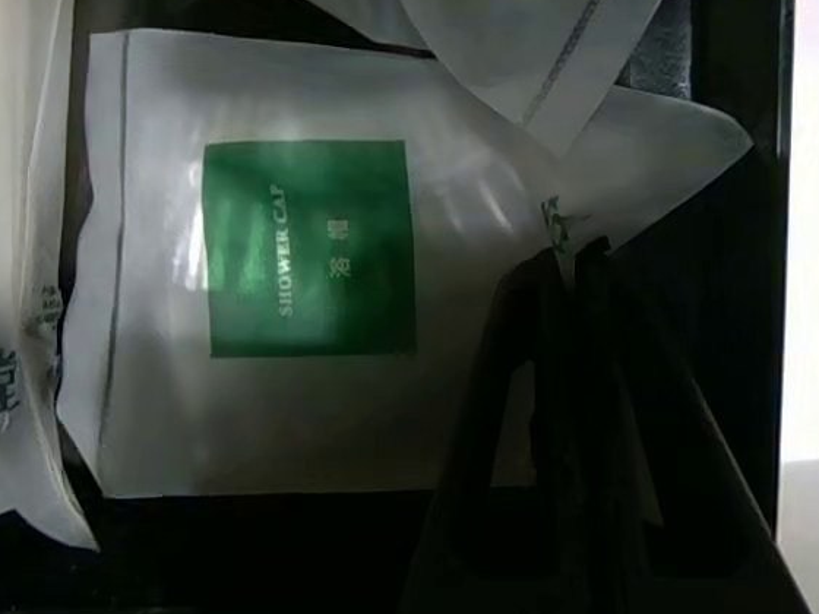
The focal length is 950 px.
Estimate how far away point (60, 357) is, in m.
0.15
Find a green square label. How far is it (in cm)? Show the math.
Position in the image: (304, 196)
Edges: (304, 140), (312, 353)
Span in pixels = √((312 − 304)² + (353 − 140)²) = 213 px
Actual span ≈ 3.3 cm
Distance from the camera = focal length × actual span ÷ span in pixels = 950 × 3.3 ÷ 213 = 14.7 cm
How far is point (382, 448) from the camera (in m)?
0.15
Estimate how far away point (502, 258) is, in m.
0.15
